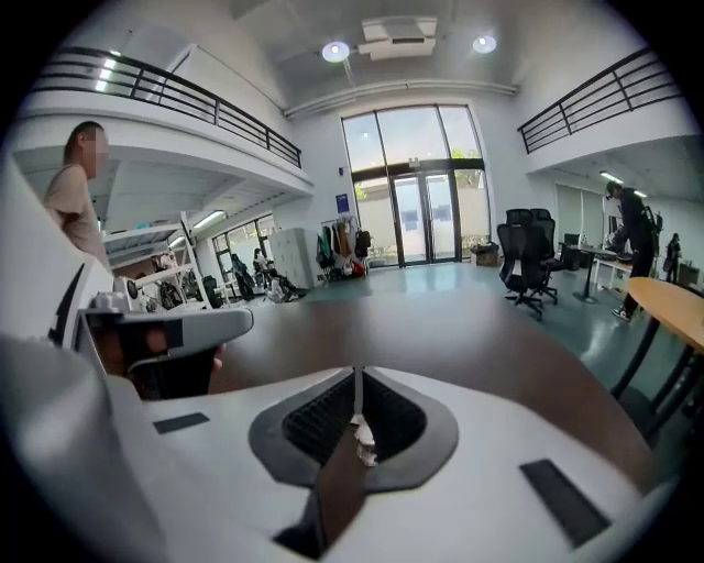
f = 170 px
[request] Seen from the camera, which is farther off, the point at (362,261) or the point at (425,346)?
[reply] the point at (362,261)
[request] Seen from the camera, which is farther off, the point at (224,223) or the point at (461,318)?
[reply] the point at (224,223)
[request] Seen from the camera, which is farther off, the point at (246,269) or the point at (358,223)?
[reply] the point at (246,269)
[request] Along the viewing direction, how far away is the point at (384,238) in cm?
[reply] 445 centimetres
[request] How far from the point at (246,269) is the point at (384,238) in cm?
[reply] 452 centimetres
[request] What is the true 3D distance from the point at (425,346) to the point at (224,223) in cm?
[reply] 692 centimetres
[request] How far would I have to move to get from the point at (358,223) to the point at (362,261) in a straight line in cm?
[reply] 99 centimetres
